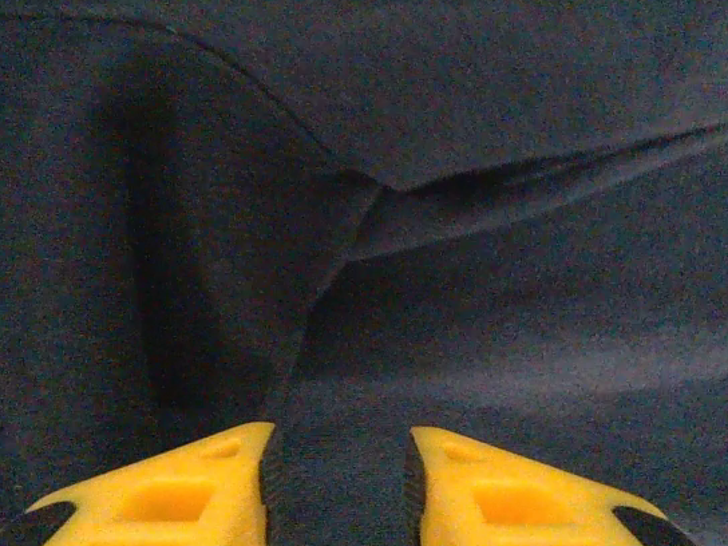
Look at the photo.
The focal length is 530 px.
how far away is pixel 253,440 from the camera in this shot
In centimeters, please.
8 cm
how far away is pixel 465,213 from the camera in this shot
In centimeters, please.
12 cm
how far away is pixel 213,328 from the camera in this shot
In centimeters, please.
11 cm
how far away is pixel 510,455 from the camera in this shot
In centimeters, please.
8 cm
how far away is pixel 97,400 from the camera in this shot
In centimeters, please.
11 cm
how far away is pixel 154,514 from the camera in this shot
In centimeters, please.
7 cm
